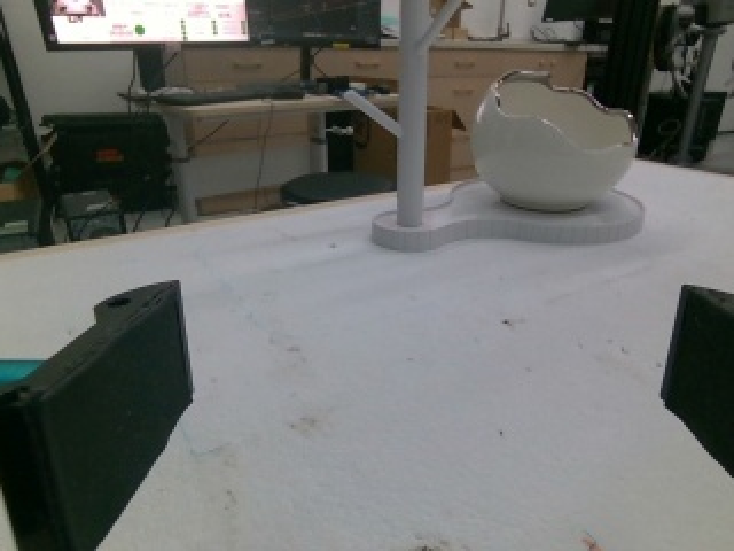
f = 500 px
pixel of the bowl - (553, 141)
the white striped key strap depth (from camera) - can't see any white striped key strap
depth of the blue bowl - blue bowl not found
